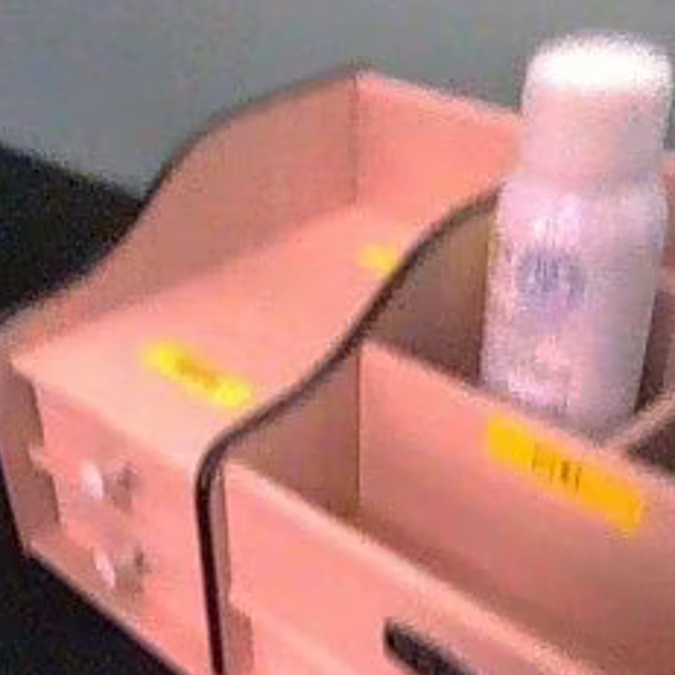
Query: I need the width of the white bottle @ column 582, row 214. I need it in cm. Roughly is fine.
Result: In reality, the white bottle @ column 582, row 214 is 4 centimetres wide.
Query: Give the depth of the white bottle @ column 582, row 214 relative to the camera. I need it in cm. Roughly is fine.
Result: From where the picture was taken, the white bottle @ column 582, row 214 is about 28 centimetres away.
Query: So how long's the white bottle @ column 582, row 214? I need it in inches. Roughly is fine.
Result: Along its longest axis, the white bottle @ column 582, row 214 measures 4 inches.
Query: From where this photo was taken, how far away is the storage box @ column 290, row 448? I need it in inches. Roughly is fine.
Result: From the lens, the storage box @ column 290, row 448 is about 13 inches away.
